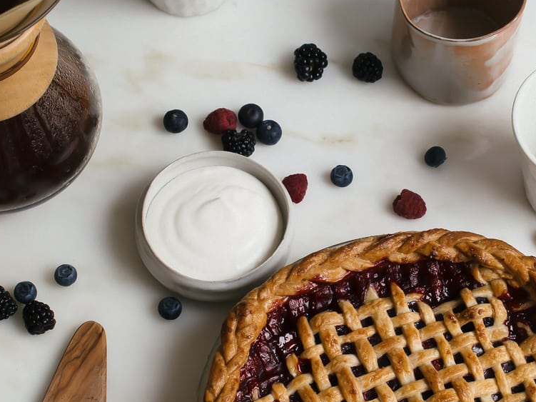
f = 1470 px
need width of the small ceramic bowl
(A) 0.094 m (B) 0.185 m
(A)

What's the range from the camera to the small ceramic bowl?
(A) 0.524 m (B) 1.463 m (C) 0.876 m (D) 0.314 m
(C)

